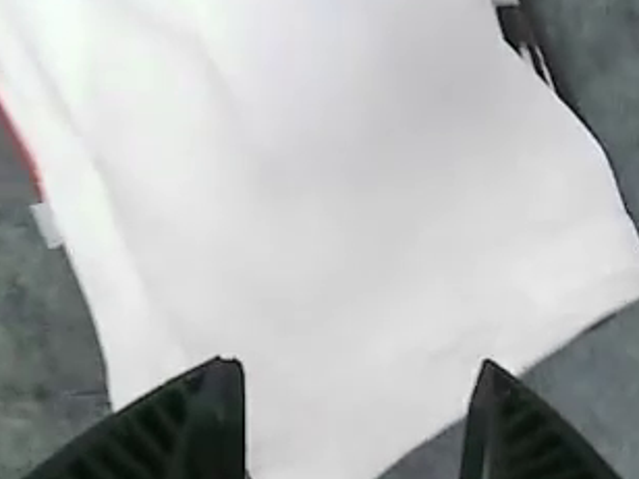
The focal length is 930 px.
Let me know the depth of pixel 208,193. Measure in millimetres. 234 mm
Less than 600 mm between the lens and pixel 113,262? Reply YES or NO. YES
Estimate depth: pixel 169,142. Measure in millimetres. 231 mm
